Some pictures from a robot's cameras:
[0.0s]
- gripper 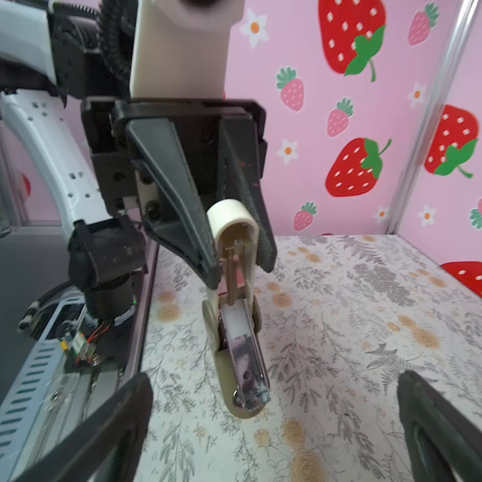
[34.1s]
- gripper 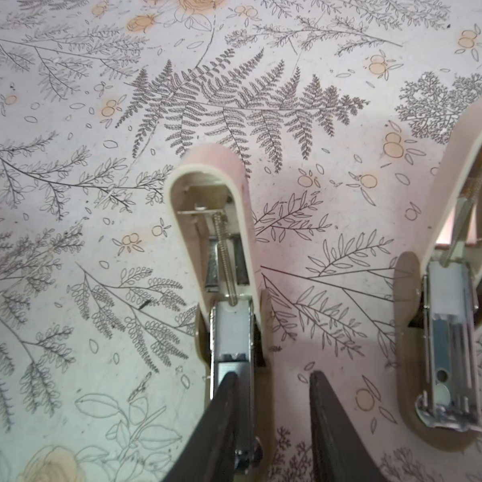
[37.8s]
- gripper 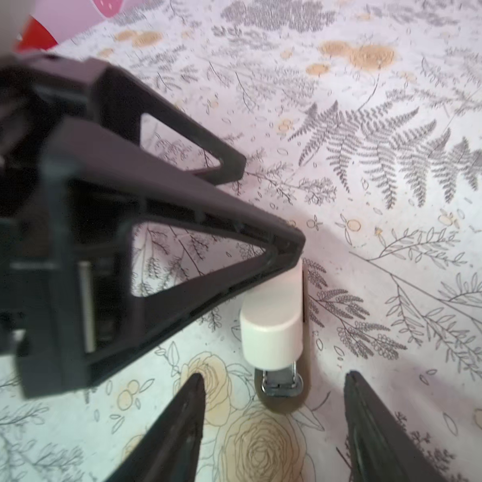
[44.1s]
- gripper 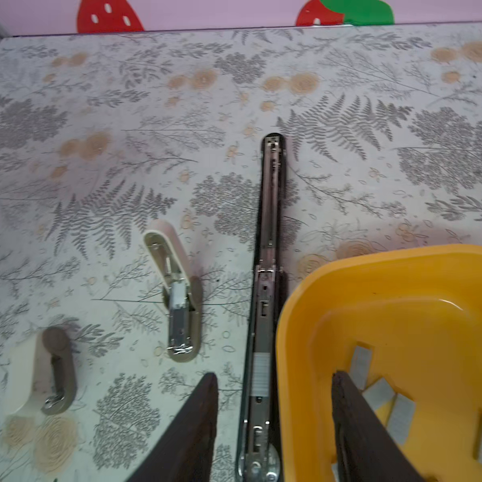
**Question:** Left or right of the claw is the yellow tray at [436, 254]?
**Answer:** Right.

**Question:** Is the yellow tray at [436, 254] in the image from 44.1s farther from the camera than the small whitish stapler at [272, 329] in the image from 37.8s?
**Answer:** Yes.

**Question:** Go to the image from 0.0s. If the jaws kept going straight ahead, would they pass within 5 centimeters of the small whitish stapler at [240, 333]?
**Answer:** Yes.

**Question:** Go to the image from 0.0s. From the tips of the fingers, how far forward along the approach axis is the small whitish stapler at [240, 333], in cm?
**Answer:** Around 4.4 centimeters.

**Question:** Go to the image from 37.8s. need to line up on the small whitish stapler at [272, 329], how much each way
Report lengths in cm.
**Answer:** 0.0 centimeters right, then 1.0 centimeters up.

